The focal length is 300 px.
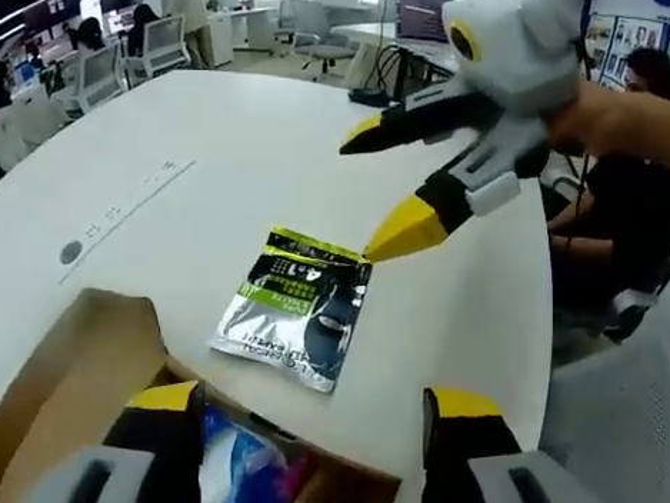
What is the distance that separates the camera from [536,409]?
8.90 inches

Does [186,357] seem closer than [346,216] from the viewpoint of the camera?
Yes

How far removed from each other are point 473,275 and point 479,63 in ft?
0.841

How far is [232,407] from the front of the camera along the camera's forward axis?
144 mm

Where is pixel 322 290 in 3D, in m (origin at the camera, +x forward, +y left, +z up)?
(0.299, 0.013, -0.039)

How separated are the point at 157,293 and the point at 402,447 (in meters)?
0.280

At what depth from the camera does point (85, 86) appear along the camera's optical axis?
4.591 feet

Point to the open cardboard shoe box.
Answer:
(59,392)

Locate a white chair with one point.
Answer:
(659, 449)

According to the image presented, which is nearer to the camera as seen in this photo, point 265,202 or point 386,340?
point 386,340

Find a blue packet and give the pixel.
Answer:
[233, 495]

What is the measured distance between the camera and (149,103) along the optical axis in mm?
616

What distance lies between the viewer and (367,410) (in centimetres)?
22.7

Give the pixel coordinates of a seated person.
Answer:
[637, 177]

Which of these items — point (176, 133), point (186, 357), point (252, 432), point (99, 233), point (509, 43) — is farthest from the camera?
point (176, 133)

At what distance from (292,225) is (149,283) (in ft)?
0.595

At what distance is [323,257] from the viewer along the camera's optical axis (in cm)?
32.8

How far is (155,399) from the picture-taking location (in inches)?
3.01

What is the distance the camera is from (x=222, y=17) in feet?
8.584

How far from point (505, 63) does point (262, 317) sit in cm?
27.5

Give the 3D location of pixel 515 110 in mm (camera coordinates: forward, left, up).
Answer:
(130, -99, 76)
